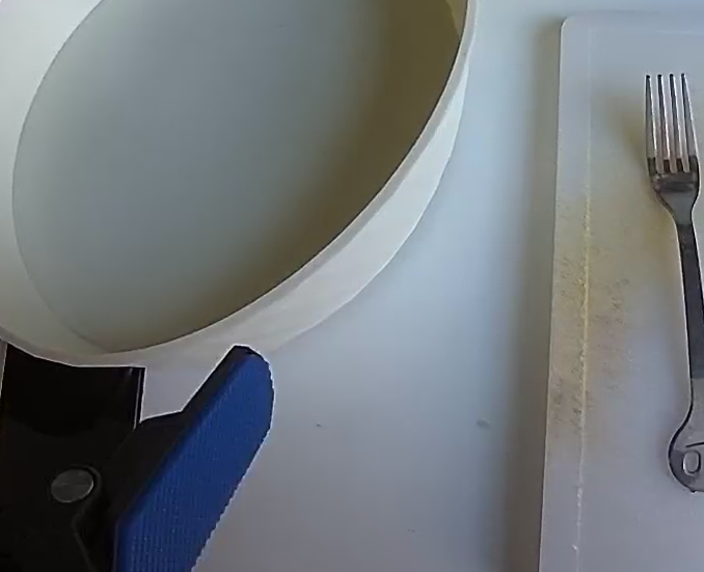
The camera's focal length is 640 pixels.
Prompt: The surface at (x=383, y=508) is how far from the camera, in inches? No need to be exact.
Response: 10

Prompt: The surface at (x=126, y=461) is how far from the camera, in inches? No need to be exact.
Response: 3

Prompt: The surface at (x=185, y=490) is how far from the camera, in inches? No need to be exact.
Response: 3

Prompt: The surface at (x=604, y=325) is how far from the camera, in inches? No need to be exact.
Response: 9

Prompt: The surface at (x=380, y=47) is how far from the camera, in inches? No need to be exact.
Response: 11

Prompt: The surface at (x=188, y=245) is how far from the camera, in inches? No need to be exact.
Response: 11

